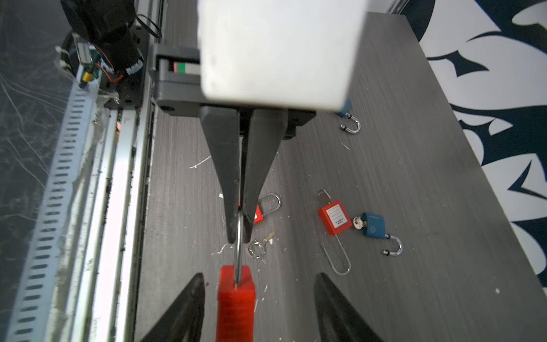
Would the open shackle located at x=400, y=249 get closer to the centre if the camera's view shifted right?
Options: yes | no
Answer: yes
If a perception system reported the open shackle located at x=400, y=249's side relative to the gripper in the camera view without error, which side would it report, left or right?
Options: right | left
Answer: right
